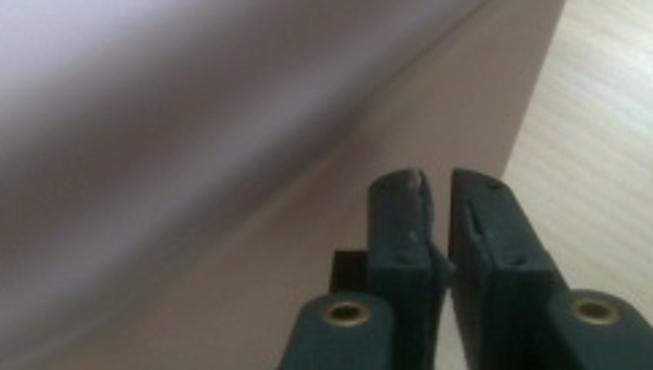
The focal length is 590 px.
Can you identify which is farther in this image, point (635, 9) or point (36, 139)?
point (635, 9)

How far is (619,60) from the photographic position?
266 mm

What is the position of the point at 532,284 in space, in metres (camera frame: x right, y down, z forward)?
(0.027, 0.013, 0.076)

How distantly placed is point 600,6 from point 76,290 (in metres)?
0.299

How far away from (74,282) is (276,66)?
0.117ft

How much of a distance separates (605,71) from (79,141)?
25.6 cm

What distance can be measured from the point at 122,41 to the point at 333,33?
2.9 cm

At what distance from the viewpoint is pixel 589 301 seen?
0.236 feet

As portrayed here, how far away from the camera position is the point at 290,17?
77 mm

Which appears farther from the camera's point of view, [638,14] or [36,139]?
[638,14]

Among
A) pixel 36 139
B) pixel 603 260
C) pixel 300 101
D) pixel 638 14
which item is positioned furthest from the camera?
pixel 638 14

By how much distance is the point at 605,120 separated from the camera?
0.244m

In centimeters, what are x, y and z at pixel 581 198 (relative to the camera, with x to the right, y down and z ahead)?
(10.0, 0.5, 22.1)

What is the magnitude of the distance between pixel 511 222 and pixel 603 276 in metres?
0.136

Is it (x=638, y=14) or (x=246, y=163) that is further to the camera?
(x=638, y=14)

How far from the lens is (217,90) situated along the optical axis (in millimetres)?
73

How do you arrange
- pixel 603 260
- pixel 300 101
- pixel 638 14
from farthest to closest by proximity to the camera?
pixel 638 14
pixel 603 260
pixel 300 101

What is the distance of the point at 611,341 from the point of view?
64 mm

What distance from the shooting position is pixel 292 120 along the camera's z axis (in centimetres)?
8.3

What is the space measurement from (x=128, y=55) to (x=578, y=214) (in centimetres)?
19.3

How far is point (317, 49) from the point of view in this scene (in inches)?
3.22

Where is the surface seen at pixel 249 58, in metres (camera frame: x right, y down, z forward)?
(-0.009, -0.016, 0.075)

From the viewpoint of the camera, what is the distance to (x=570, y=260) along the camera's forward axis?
0.674 feet
